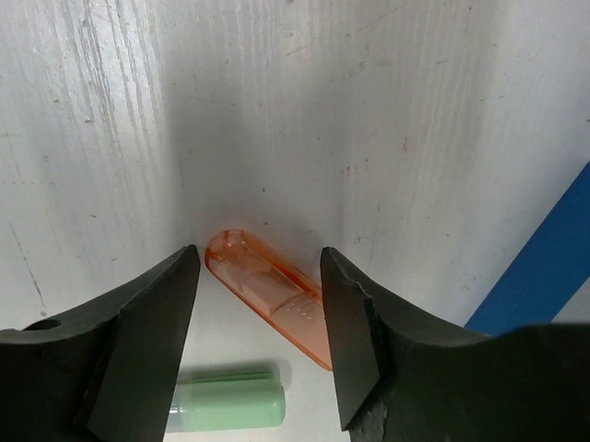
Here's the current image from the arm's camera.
How far from the tips of my gripper is the translucent orange highlighter? Answer: 1.0 cm.
